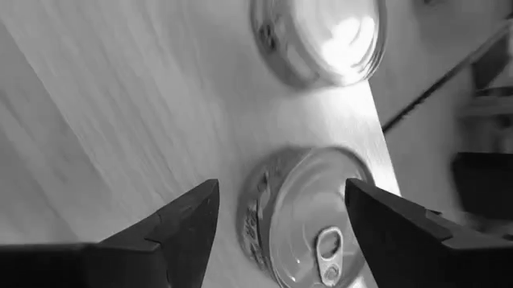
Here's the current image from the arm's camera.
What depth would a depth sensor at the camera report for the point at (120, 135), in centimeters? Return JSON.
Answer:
{"estimate_cm": 24.9}
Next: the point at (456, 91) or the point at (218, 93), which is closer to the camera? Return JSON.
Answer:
{"estimate": "point at (218, 93)"}
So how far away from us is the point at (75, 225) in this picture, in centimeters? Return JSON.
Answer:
{"estimate_cm": 23.0}
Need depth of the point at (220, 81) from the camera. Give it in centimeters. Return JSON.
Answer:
{"estimate_cm": 30.4}
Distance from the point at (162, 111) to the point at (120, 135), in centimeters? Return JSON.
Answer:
{"estimate_cm": 4.6}
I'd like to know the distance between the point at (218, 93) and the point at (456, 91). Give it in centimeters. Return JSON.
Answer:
{"estimate_cm": 318.3}
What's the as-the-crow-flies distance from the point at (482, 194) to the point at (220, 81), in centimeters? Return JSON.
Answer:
{"estimate_cm": 307.6}
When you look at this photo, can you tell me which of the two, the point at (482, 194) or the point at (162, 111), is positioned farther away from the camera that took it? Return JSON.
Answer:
{"estimate": "point at (482, 194)"}
